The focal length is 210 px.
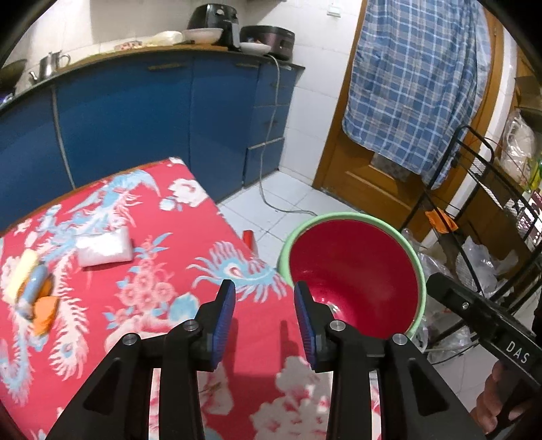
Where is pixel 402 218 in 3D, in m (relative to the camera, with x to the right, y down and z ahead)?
(0.877, -0.085, 1.139)

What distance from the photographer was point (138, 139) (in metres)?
0.525

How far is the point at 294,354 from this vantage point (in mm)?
156

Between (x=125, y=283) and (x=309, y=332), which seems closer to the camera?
(x=309, y=332)

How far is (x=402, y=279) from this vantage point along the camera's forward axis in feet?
1.019

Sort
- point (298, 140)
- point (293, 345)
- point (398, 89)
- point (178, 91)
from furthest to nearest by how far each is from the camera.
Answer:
point (298, 140) → point (398, 89) → point (178, 91) → point (293, 345)

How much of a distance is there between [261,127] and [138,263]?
1057 mm

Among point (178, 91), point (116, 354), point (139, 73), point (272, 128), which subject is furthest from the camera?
point (272, 128)

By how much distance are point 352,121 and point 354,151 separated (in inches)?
8.13

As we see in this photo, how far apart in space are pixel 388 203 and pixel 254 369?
1.309 metres

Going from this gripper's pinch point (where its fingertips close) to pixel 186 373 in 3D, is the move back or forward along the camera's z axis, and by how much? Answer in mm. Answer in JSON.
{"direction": "back", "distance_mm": 79}

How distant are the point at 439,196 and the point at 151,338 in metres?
1.385

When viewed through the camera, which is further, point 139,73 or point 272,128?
point 272,128

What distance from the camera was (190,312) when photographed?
169mm

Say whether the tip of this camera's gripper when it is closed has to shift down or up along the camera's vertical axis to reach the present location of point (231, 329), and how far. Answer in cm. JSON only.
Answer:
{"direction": "down", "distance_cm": 5.0}

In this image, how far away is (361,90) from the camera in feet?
2.829

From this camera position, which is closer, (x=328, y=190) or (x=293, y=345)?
(x=293, y=345)

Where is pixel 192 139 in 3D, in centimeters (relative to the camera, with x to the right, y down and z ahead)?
(-28.7, -36.1, 72.4)

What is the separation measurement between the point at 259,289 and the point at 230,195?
1.045 meters

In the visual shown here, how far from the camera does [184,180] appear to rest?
0.309m

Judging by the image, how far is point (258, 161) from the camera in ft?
3.997

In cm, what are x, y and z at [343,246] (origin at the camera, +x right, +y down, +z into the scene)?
(15.1, 2.9, 39.0)

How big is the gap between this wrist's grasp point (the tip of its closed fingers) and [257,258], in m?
0.101

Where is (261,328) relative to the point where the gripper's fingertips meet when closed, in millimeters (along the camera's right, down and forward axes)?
(-5, 50, 40)

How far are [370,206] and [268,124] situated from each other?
0.817 m

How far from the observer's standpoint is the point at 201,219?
0.255 metres

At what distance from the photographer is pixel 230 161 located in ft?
3.316
